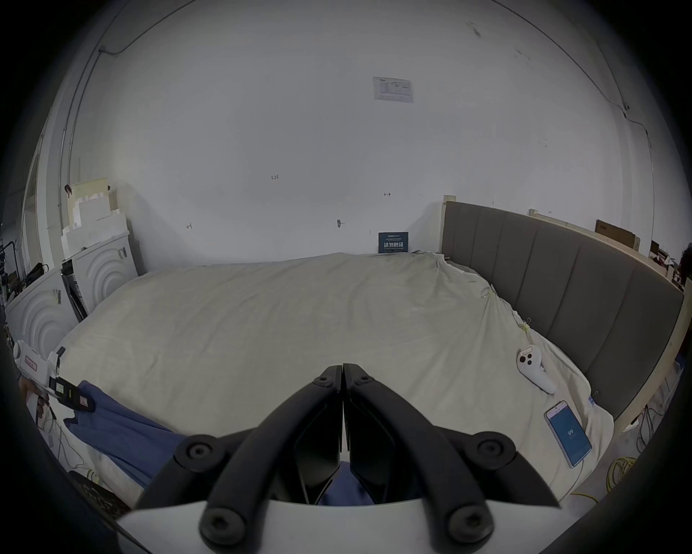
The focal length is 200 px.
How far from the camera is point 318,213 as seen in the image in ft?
3.55

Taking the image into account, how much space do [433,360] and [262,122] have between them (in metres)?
1.30

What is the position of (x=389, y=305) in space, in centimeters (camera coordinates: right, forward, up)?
(13.1, 61.3, -8.6)

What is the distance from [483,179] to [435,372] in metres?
1.24

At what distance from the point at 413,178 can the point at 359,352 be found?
0.98 metres

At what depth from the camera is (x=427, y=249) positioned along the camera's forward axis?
1.18 m

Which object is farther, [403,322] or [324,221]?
[324,221]

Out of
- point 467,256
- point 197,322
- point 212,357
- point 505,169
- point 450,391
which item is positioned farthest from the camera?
point 505,169

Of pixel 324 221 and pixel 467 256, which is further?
pixel 324 221

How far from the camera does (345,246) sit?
115.7 centimetres

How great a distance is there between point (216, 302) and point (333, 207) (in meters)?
0.75

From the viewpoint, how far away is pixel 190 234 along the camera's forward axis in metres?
1.08

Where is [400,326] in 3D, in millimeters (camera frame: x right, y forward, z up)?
(143, 517, -129)

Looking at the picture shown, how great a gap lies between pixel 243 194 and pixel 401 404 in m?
1.24

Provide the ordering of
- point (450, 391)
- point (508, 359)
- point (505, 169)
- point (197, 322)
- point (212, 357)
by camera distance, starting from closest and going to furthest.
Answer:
point (450, 391) < point (508, 359) < point (212, 357) < point (197, 322) < point (505, 169)

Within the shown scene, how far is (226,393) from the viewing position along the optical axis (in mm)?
332

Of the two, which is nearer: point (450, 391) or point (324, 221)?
point (450, 391)

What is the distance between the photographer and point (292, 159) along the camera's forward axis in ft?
3.14

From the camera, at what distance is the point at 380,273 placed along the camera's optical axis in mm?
840

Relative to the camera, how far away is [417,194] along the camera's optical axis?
1052 millimetres

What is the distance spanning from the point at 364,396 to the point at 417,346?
41.9cm

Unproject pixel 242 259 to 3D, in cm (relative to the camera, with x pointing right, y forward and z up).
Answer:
(-64.4, 115.6, 11.4)

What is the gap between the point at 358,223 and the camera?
3.641 ft
